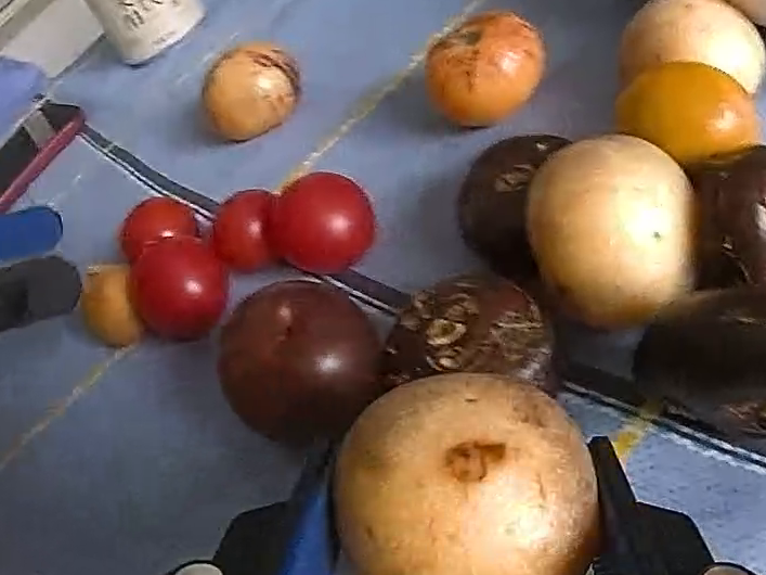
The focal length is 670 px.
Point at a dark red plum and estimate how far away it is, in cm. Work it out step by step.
Pixel: (297, 358)
Edges: (240, 419), (356, 303)
Size in the image = √((356 − 240)² + (419 − 303)²) = 164 px
Actual size ≈ 3.9 cm
Depth = focal length × actual size / size in the image = 670 × 3.9 / 164 = 15.9 cm
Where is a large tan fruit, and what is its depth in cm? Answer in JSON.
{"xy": [468, 508], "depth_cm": 9.4}
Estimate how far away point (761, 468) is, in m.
0.128
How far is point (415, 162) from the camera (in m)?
0.227
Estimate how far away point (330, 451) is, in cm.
11.5
